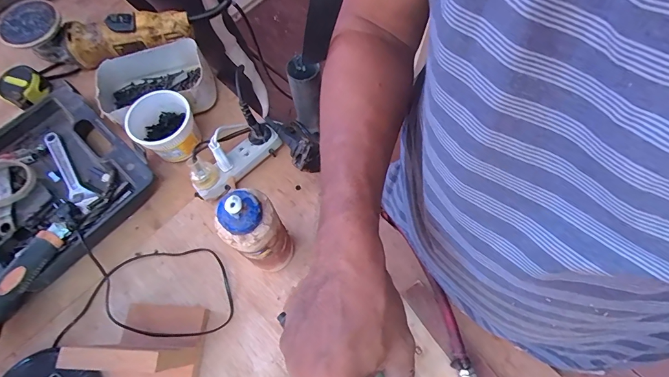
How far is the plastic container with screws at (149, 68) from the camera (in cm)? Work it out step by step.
Edges: (97, 102), (211, 70)
True size parallel to the image plane ~ 20.3 cm
Size in pixels = sqrt((211 - 97)**2 + (102 - 70)**2) = 118 px
Focal length ~ 370 px
Depth = focal length * true size / size in pixels = 370 * 20.3 / 118 = 63.7 cm
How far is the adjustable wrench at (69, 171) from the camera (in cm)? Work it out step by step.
Edges: (43, 137), (89, 205)
True size parallel to the image plane ~ 13.1 cm
Size in pixels = sqrt((89 - 43)**2 + (205 - 137)**2) = 82 px
Depth = focal length * true size / size in pixels = 370 * 13.1 / 82 = 59.1 cm
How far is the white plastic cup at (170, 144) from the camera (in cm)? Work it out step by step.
Edges: (134, 102), (197, 144)
True size parallel to the image plane ~ 11.8 cm
Size in pixels = sqrt((197 - 134)**2 + (144 - 102)**2) = 76 px
Depth = focal length * true size / size in pixels = 370 * 11.8 / 76 = 57.4 cm
